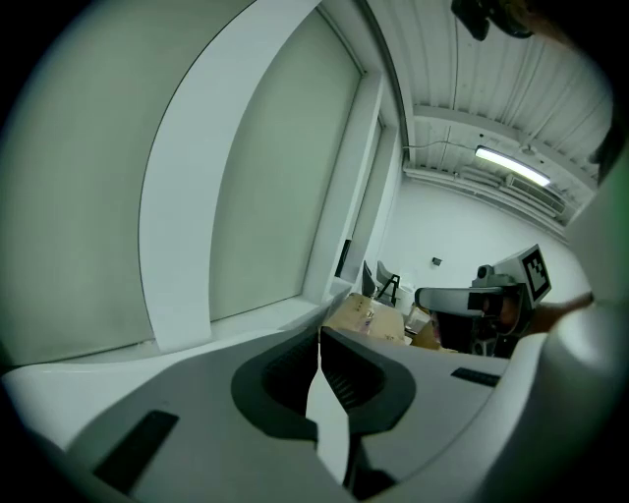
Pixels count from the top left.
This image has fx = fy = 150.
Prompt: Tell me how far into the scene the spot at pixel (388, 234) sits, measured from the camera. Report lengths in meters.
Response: ~2.921 m

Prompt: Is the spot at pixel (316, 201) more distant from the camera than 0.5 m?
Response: yep

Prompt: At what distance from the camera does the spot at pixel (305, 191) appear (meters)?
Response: ~0.911 m

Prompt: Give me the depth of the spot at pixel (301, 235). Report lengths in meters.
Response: ~1.034 m

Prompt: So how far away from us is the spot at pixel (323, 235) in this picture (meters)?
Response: ~1.144 m

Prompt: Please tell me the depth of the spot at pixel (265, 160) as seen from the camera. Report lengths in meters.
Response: ~0.623 m

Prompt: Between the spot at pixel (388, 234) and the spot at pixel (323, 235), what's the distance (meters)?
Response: ~2.309 m

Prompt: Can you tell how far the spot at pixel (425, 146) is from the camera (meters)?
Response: ~1.885 m

